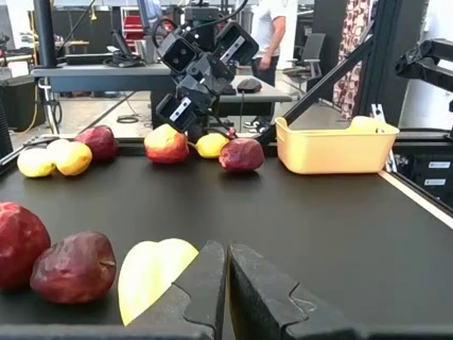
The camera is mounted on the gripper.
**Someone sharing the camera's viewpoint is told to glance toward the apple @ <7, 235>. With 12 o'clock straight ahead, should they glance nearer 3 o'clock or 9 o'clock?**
9 o'clock.

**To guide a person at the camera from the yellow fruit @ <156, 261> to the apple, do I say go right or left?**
Left.

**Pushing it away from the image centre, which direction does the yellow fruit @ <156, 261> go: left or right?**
Left.

